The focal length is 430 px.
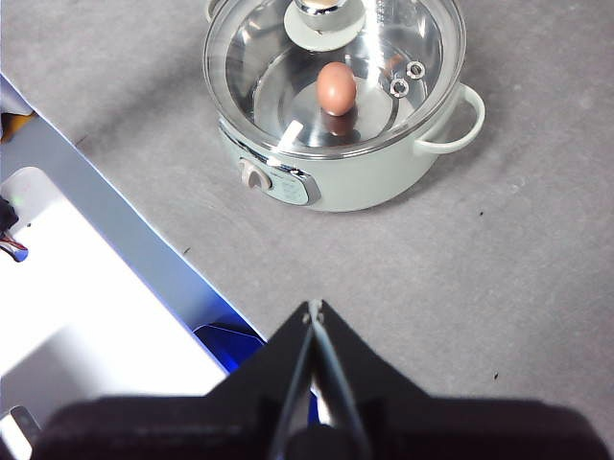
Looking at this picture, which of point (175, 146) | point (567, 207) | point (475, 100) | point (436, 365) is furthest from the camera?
point (175, 146)

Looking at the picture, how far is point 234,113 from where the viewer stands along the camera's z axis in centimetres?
39.5

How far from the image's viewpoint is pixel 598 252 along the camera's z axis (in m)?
0.438

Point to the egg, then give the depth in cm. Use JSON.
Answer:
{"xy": [336, 86], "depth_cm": 43.8}

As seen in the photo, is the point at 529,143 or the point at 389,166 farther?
the point at 529,143

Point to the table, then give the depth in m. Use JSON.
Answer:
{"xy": [499, 317], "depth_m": 0.428}

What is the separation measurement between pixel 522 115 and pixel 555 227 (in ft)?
0.457

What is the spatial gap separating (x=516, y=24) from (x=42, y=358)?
67.7 cm

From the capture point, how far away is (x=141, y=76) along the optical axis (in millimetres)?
591

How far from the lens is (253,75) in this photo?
48.5 centimetres

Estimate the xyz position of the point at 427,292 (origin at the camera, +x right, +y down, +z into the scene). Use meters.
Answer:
(0.116, 0.066, 0.446)

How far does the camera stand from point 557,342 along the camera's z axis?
1.357 ft

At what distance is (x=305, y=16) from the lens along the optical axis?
356 mm

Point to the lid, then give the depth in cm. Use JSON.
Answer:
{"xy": [384, 78], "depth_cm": 49.1}

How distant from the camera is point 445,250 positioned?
459 mm

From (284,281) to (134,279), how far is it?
0.545 feet

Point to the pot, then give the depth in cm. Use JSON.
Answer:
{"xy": [345, 183], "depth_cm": 39.7}

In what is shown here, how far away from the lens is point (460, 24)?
1.258ft

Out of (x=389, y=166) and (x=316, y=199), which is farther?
(x=316, y=199)

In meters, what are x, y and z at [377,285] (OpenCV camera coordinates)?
(0.066, 0.060, 0.455)

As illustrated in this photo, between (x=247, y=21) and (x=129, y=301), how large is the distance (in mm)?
323
